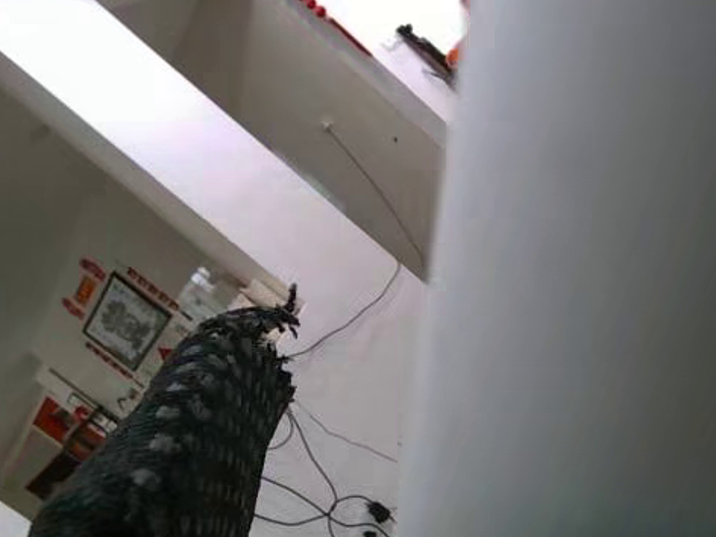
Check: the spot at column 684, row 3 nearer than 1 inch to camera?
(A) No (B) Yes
A
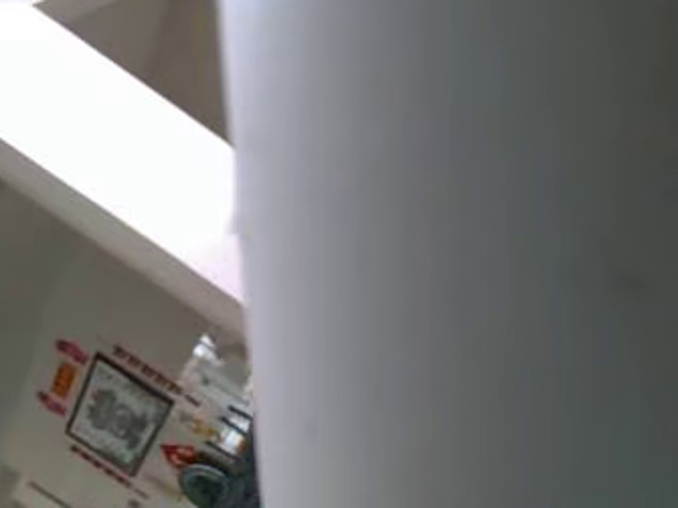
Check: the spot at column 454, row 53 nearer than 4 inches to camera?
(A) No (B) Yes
B
